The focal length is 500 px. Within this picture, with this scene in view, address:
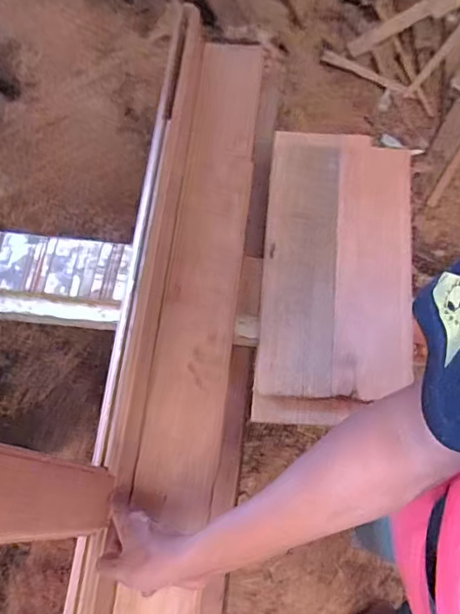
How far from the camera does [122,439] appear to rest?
0.63m

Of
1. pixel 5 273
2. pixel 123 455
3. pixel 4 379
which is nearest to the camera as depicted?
pixel 123 455

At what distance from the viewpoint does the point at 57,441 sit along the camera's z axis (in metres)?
1.30

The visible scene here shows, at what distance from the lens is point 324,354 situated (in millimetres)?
692

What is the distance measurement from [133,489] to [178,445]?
8.5cm

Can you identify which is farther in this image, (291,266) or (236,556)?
(291,266)

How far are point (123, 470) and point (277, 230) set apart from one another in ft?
1.36

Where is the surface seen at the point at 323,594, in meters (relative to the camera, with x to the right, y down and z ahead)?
(0.266, 0.820, 1.310)

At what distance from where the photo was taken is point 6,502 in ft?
1.21

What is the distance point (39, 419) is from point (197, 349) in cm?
77.2

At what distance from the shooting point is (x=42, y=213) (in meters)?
1.38

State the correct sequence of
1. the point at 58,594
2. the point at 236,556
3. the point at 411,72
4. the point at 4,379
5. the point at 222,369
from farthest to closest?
the point at 411,72 > the point at 4,379 > the point at 58,594 > the point at 222,369 > the point at 236,556

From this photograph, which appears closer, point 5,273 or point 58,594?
point 5,273

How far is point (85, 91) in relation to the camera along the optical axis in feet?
4.36

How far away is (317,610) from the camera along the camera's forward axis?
50.85 inches

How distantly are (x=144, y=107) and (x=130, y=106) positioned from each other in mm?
37

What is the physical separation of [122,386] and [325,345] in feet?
0.93

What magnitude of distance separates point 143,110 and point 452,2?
1.63m

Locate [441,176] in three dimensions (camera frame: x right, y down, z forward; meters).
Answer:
(0.807, -0.486, 1.917)

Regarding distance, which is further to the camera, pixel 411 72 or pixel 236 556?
pixel 411 72

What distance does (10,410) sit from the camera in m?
1.27

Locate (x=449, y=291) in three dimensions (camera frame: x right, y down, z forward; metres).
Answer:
(0.147, -0.009, 0.328)

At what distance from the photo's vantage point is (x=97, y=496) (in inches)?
20.80
